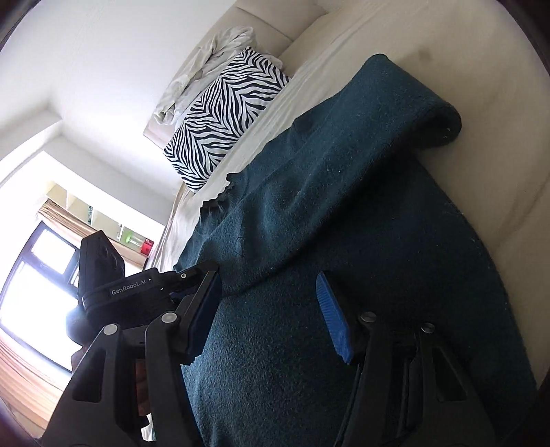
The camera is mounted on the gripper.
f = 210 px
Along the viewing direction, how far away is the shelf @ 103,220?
Approx. 215.4 centimetres.

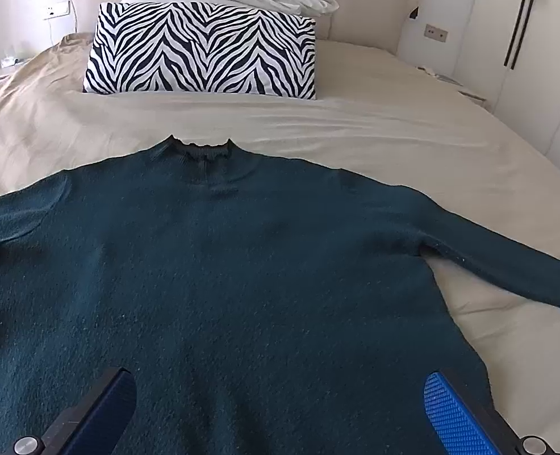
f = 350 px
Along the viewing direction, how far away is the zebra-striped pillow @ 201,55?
Approx. 77.7 centimetres.

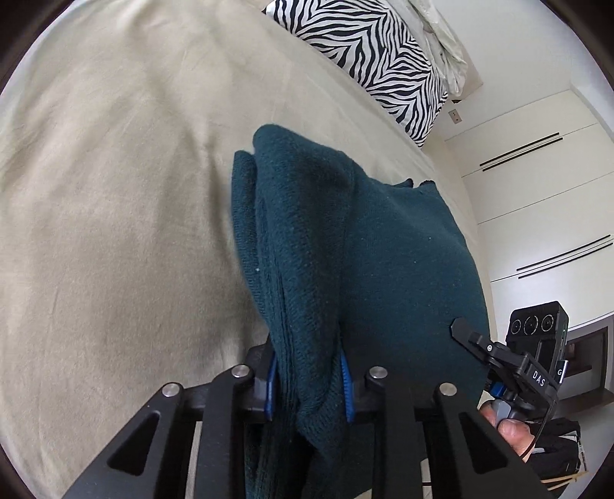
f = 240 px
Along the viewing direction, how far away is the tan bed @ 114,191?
Approx. 8.7 centimetres.

